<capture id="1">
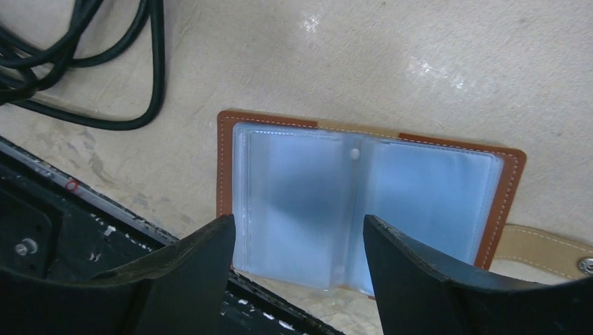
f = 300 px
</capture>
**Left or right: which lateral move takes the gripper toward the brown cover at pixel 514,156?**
Right

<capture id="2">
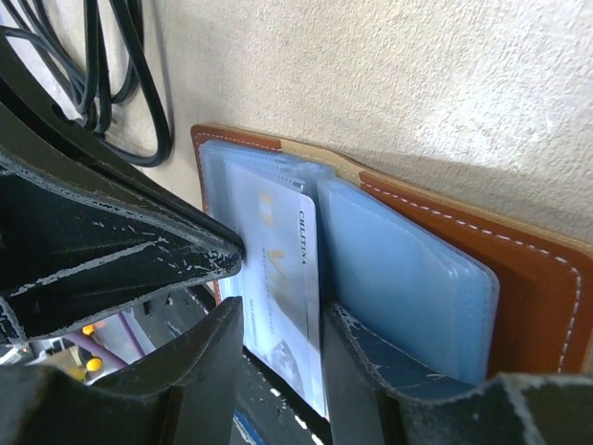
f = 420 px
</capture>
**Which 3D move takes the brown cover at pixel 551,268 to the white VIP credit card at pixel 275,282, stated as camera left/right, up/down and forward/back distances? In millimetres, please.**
Left by 57 millimeters; down by 11 millimeters; forward by 70 millimeters

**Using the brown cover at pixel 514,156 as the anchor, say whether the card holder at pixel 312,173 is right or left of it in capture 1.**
Left

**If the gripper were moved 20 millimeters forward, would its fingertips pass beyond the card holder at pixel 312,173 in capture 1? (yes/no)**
No

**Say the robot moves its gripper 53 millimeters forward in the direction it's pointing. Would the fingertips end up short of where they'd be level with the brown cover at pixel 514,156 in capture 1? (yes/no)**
No

